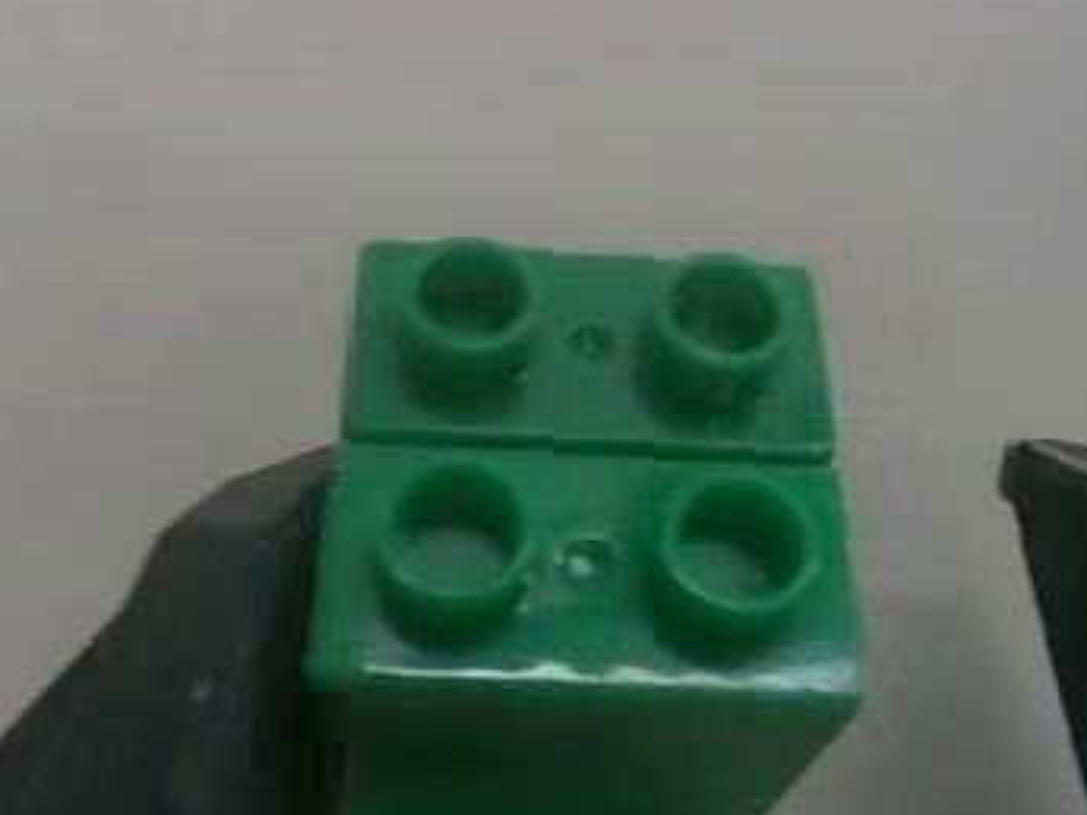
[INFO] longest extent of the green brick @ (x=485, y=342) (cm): 3
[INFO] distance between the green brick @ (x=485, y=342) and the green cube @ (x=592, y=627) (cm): 2
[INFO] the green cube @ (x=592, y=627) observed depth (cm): 8
